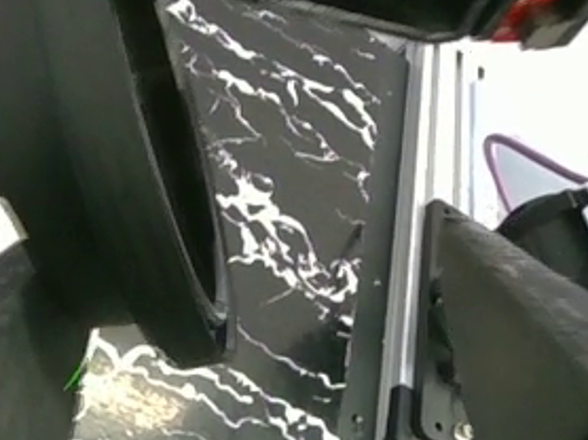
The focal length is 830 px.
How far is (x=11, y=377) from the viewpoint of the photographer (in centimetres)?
10.1

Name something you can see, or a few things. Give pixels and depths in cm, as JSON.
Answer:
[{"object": "lid", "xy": [83, 77], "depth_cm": 9.0}]

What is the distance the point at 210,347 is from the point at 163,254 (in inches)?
0.73

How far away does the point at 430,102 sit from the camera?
733mm

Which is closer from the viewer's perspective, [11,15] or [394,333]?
[11,15]

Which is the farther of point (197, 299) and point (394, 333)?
point (394, 333)

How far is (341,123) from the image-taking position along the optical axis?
64.8 cm

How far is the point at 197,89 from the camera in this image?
0.568 m

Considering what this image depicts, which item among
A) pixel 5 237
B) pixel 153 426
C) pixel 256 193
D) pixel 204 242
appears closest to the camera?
pixel 204 242

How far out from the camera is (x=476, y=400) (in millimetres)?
130

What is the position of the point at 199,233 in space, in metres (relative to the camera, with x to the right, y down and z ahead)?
(-0.013, 0.002, 0.119)

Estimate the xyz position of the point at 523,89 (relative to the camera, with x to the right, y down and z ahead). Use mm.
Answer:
(236, -134, 839)

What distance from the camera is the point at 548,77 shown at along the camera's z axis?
0.823 meters

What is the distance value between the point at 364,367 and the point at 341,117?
204mm

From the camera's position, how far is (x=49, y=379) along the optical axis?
4.65 inches

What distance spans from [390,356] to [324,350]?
0.058 m

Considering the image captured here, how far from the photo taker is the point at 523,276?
0.368ft

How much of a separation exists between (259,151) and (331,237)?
0.258 ft
